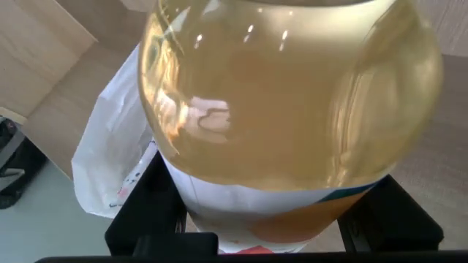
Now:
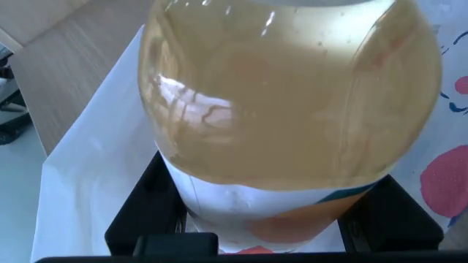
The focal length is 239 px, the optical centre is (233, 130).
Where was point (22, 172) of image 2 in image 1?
[31, 224]
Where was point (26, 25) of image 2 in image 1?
[27, 106]
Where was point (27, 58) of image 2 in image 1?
[33, 127]
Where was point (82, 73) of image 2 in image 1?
[73, 126]
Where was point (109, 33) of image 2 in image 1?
[82, 99]
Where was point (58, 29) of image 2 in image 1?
[47, 103]
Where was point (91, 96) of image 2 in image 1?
[82, 137]
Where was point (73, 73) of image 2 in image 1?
[67, 128]
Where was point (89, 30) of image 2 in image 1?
[69, 99]
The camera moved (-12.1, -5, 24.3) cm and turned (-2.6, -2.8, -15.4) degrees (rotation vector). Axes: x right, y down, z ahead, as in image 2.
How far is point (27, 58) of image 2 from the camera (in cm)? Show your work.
Match in image 1: (33, 127)
Lens distortion: small
With the camera's turn undone = (33, 127) rotated by (2.6, 2.8, 15.4) degrees = (60, 67)
Parallax in x = 60 − 27 = 33 px
Pixels from centre = 60 − 233 = -173 px
Depth = (focal length × move right − pixels from centre × move ahead) / parallax = (239 × (-12.1) − (-173) × 24.3) / 33 = (-2891.9 − (-4203.9)) / 33 = 1312 / 33 = 39.8 cm
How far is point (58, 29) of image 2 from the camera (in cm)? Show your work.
Match in image 1: (47, 103)
Lens distortion: small
With the camera's turn undone = (47, 103) rotated by (2.6, 2.8, 15.4) degrees = (78, 47)
Parallax in x = 78 − 58 = 20 px
Pixels from centre = 78 − 233 = -155 px
Depth = (focal length × move right − pixels from centre × move ahead) / parallax = (239 × (-12.1) − (-155) × 24.3) / 20 = (-2891.9 − (-3766.5)) / 20 = 874.6 / 20 = 43.7 cm
